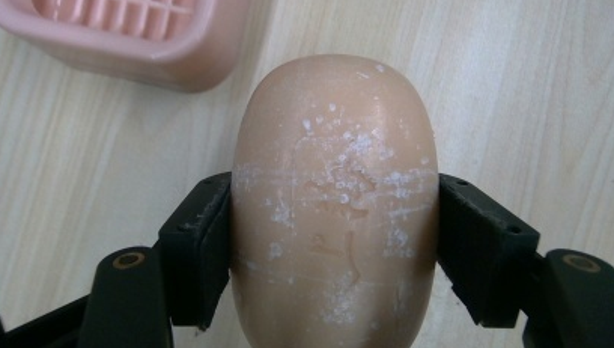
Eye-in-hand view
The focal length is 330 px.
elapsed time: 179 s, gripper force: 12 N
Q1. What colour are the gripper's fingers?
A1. Black

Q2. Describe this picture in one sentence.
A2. Two black gripper fingers are on either side of a tan, rounded bar that looks like soap, with part of a pink container on a pale wood-look surface.

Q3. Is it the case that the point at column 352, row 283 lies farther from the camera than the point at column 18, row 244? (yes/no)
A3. No

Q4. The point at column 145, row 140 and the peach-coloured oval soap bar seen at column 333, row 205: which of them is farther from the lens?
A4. The point at column 145, row 140 is further.

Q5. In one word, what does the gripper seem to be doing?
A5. Grasping

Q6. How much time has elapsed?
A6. 179 s

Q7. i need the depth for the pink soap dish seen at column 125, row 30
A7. I'd estimate 12.0 cm.

